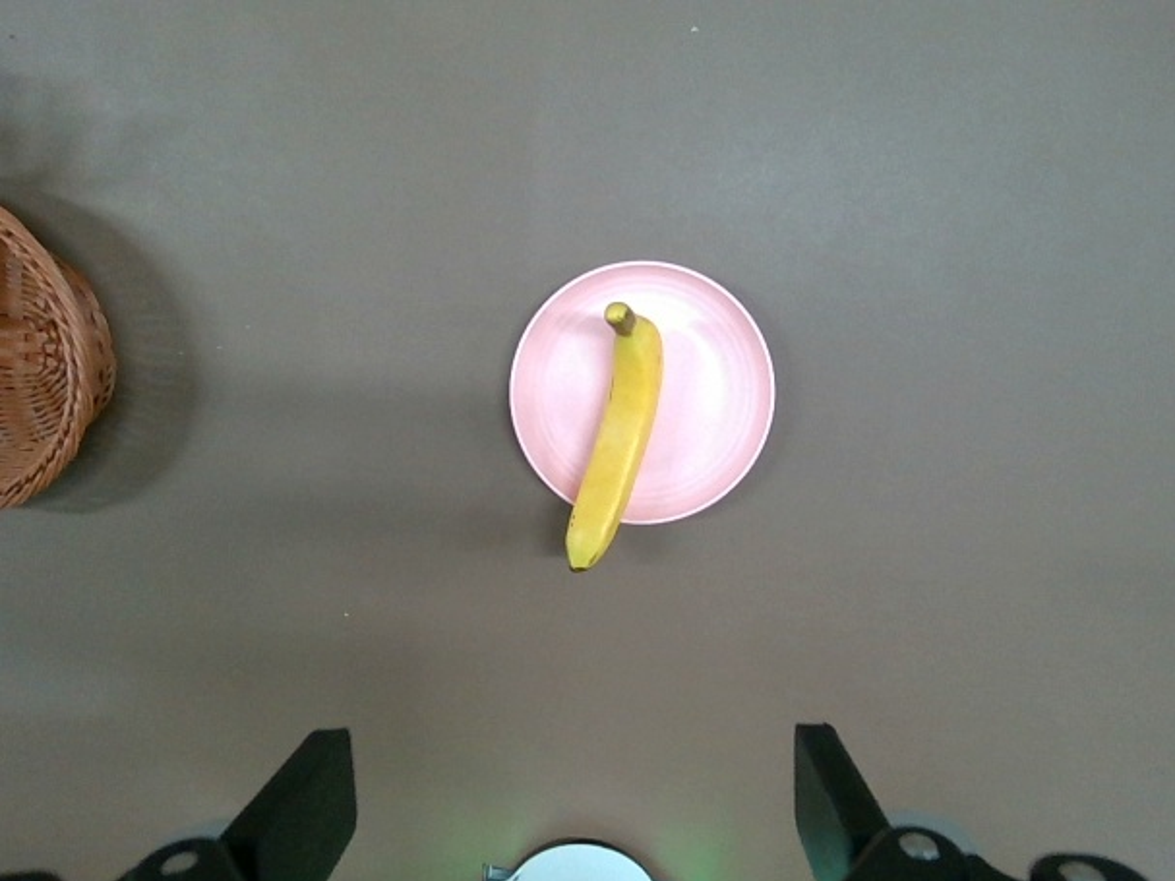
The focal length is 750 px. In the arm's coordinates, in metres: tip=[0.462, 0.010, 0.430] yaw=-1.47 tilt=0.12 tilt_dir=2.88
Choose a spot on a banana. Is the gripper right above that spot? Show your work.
Banana: pixel (630, 411)
Spot straight below the gripper: (627, 426)
Error right in the image ≈ 0.002 m
Error up in the image ≈ 0.011 m
Image right, in the arm's axes = (cos(yaw), sin(yaw)) = (cos(-1.47), sin(-1.47)) = (0.101, -0.995)
Image up, in the arm's axes = (-sin(yaw), cos(yaw)) = (0.995, 0.101)
Move = error right × image right + error up × image up = 0.002 × (0.101, -0.995) + 0.011 × (0.995, 0.101) = (0.011, -0.001) m
New position = tip + move = (0.462, 0.010) + (0.011, -0.001) = (0.473, 0.009) m
Length of the move = √(0.011² + (-0.001)²) = 0.011 m
Lined up (within 0.02 m)? 0.011 < 0.02, so yes
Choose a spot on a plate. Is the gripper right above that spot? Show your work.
Plate: pixel (717, 401)
Spot straight below the gripper: (627, 426)
Error right in the image ≈ 0.068 m
Error up in the image ≈ 0.013 m
Image right, in the arm's axes = (cos(yaw), sin(yaw)) = (cos(-1.47), sin(-1.47)) = (0.101, -0.995)
Image up, in the arm's axes = (-sin(yaw), cos(yaw)) = (0.995, 0.101)
Move = error right × image right + error up × image up = 0.068 × (0.101, -0.995) + 0.013 × (0.995, 0.101) = (0.020, -0.066) m
New position = tip + move = (0.462, 0.010) + (0.020, -0.066) = (0.482, -0.056) m
Length of the move = √(0.020² + (-0.066)²) = 0.069 m
Lined up (within 0.02 m)? 0.069 ≥ 0.02, so no
